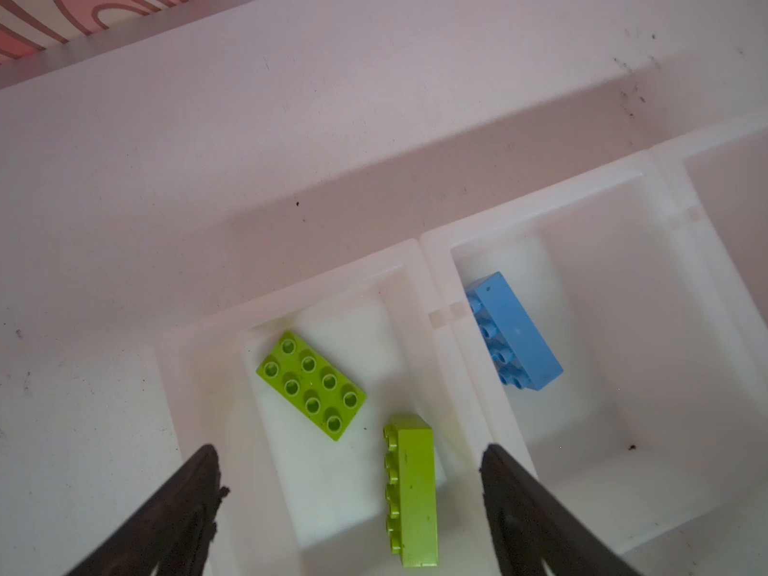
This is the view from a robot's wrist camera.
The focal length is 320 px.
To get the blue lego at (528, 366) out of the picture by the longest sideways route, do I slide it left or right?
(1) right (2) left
2
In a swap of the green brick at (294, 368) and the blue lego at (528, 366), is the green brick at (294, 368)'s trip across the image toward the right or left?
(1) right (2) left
1
